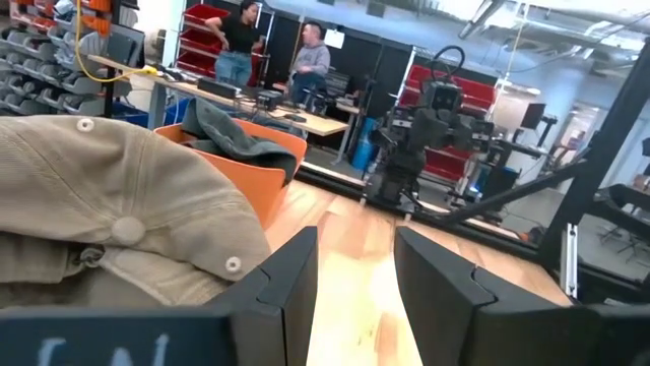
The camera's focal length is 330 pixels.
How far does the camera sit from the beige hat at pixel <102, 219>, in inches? Maybe 7.0 in.
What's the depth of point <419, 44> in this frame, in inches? About 192.2 in from the camera.
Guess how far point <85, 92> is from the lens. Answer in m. About 2.600 m from the camera.
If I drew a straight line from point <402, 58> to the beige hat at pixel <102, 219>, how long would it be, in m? About 5.215 m, straight-line.
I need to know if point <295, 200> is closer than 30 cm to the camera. No.
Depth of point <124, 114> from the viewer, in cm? Roughly 323.6 cm from the viewpoint.
